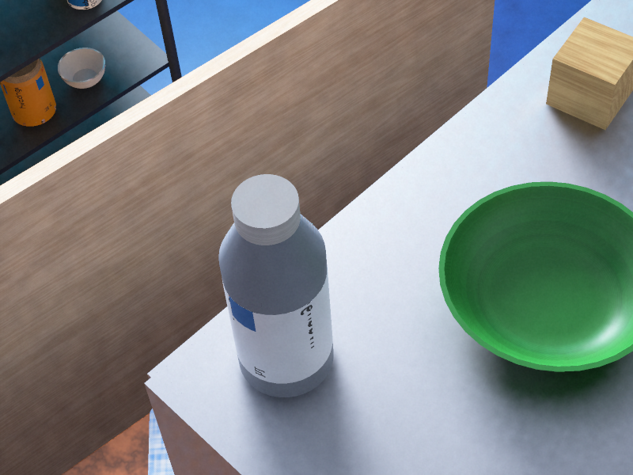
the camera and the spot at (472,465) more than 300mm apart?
yep
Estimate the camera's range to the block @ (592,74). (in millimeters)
718mm
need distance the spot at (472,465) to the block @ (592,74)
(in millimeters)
241mm
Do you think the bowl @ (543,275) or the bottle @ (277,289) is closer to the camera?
the bottle
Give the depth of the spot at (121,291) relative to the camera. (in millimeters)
1484mm
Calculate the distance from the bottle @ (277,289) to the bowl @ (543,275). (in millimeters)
179mm
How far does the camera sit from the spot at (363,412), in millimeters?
644mm
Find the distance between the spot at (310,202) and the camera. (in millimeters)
1631mm
